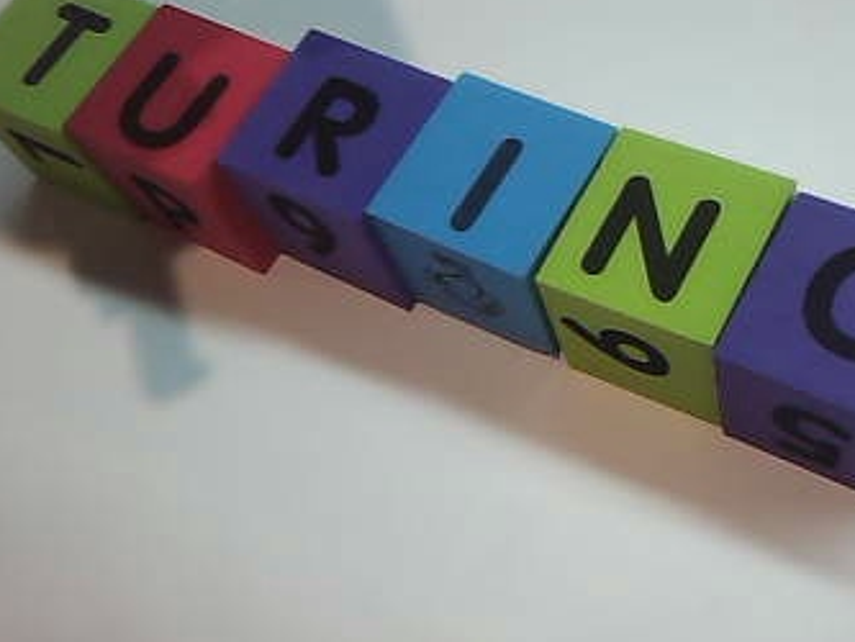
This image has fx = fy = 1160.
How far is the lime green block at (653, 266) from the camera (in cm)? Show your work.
Real span ≈ 6.6 cm
Endpoints: (615, 381), (693, 150)
Apparent span = √((693 - 615)² + (381 - 150)²) = 244 px
Depth = focal length · real span / apparent span = 1160 · 6.6 / 244 = 31.4 cm
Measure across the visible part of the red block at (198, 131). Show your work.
Real span ≈ 6.7 cm
Endpoints: (155, 222), (245, 37)
Apparent span = √((245 - 155)² + (222 - 37)²) = 206 px
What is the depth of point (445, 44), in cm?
39.9
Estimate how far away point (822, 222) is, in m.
0.286
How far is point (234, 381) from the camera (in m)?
0.356
